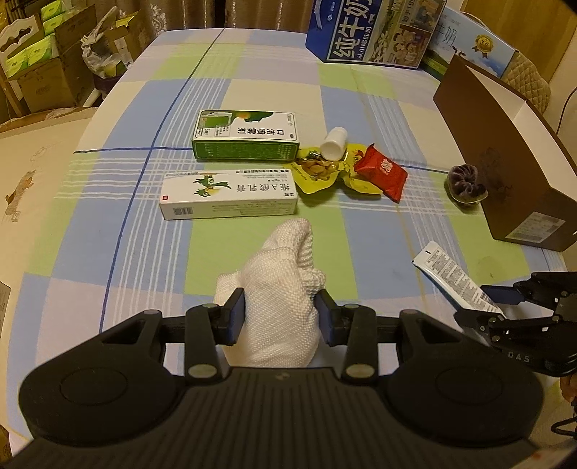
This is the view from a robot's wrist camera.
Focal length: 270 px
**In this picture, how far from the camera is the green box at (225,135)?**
26.9 cm

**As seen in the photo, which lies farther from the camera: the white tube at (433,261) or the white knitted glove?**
the white tube

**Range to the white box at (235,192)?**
23.8 cm

